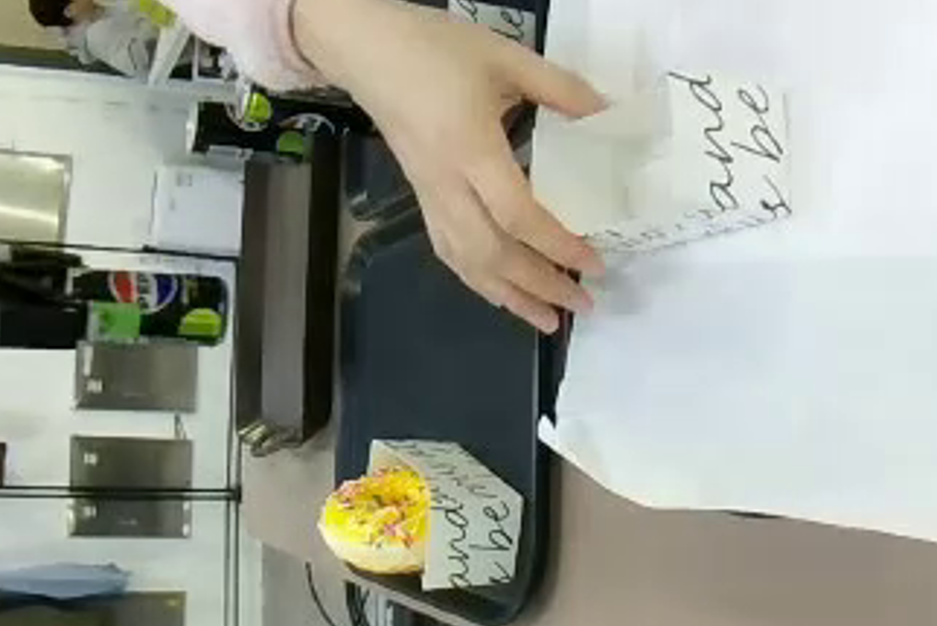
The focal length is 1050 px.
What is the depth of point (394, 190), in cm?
78.0
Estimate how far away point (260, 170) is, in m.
1.156
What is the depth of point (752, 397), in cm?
38.4
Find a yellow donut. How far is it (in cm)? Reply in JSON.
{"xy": [371, 522], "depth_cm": 59.6}
